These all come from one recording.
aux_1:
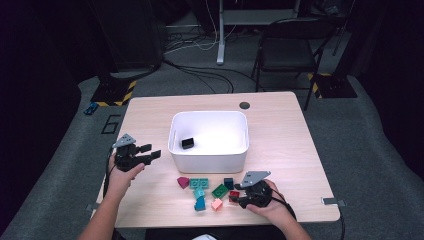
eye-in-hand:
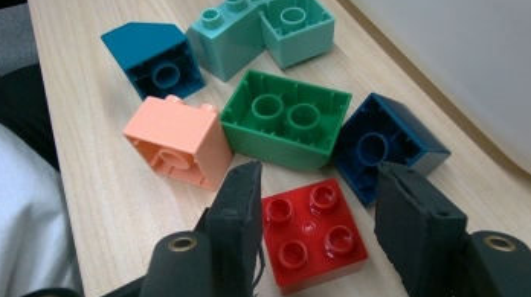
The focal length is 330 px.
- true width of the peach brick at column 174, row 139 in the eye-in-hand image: 0.04 m
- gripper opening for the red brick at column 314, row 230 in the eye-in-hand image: 0.03 m
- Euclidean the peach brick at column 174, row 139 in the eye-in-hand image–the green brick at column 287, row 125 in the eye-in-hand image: 0.04 m
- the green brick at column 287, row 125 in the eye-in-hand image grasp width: 0.05 m
